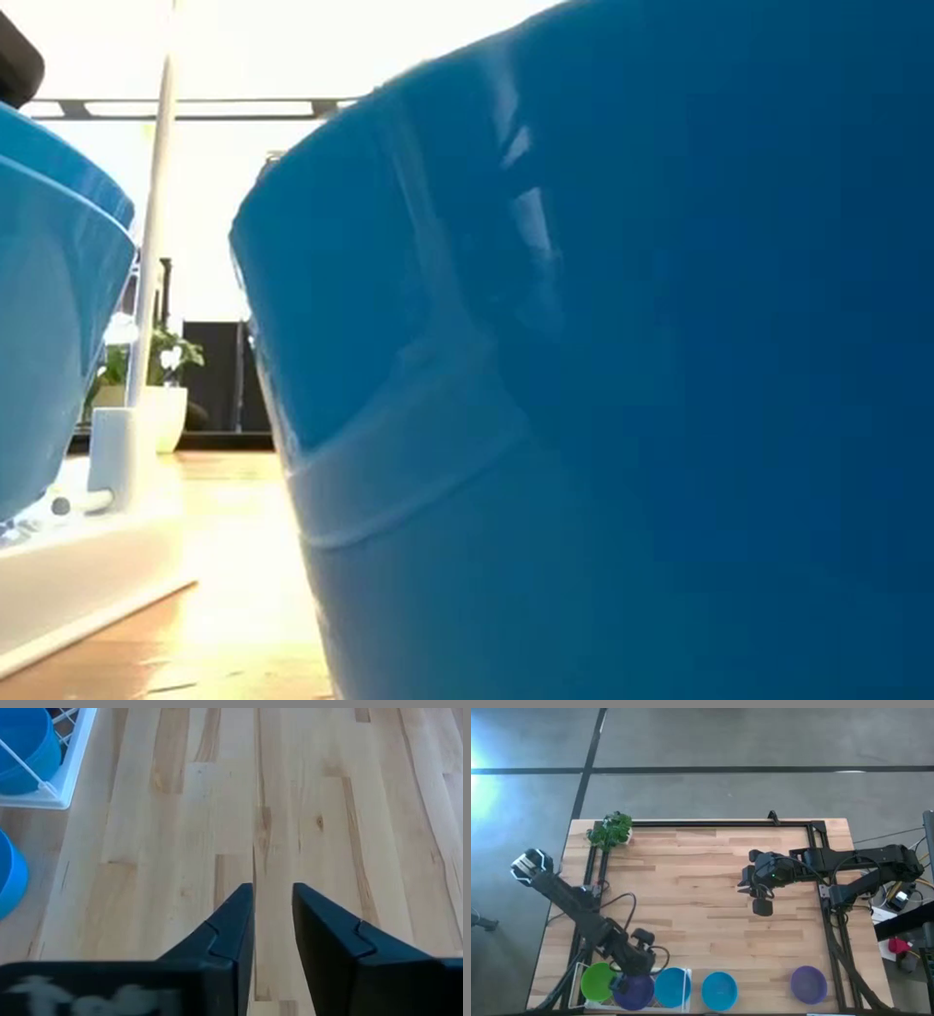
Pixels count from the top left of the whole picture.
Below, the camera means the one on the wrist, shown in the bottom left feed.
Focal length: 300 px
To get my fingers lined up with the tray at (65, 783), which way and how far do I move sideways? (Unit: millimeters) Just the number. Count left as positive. 234
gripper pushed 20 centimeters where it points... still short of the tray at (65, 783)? Yes.
